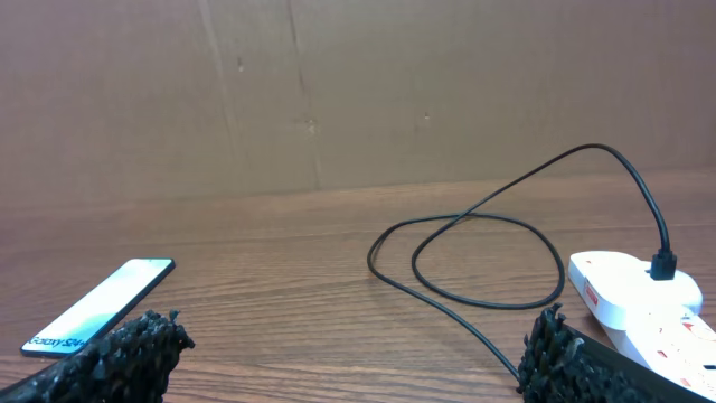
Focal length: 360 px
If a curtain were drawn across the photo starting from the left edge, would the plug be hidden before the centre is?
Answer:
No
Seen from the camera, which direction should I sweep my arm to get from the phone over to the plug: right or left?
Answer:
Right
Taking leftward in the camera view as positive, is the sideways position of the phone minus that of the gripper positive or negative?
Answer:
Positive
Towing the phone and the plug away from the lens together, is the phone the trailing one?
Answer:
No
